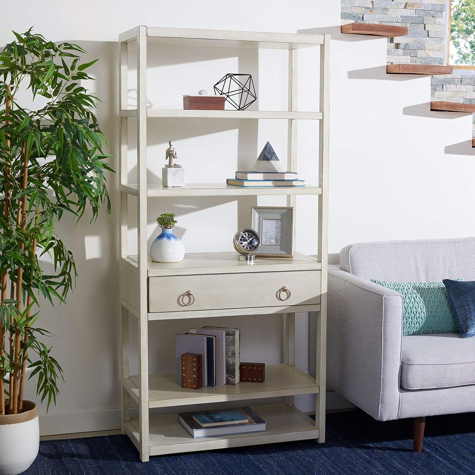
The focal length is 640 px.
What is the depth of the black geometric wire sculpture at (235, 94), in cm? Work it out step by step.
Edges: (214, 92), (255, 92)
Actual span ≈ 19.1 cm
Apparent span = 255 - 214 = 41 px
Depth = focal length × actual span / apparent span = 640 × 19.1 / 41 = 298.1 cm
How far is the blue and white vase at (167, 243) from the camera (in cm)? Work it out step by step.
Edges: (149, 250), (184, 250)
Actual span ≈ 14.8 cm
Apparent span = 184 - 149 = 35 px
Depth = focal length × actual span / apparent span = 640 × 14.8 / 35 = 270.6 cm
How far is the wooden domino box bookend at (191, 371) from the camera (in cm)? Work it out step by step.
Edges: (191, 353), (191, 389)
Actual span ≈ 15.5 cm
Apparent span = 389 - 353 = 36 px
Depth = focal length × actual span / apparent span = 640 × 15.5 / 36 = 275.6 cm
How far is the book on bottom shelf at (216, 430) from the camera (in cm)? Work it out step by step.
Edges: (182, 426), (262, 418)
Actual span ≈ 34.6 cm
Apparent span = √((262 - 182)² + (426 - 418)²) = 80 px
Depth = focal length × actual span / apparent span = 640 × 34.6 / 80 = 276.8 cm
